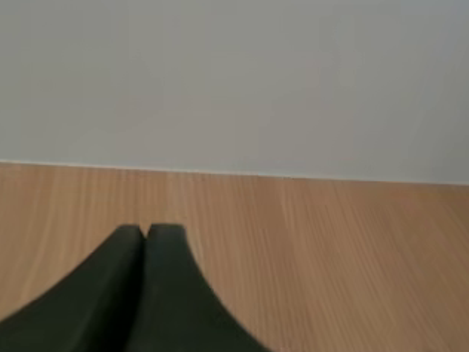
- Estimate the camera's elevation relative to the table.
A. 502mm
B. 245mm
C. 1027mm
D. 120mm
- B.
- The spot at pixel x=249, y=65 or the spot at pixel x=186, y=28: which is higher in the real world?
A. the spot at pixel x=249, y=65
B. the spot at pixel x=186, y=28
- B.
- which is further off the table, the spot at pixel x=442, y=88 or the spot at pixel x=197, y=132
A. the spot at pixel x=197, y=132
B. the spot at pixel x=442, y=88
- B.
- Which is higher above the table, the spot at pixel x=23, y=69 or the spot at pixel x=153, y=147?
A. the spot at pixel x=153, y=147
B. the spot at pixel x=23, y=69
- B.
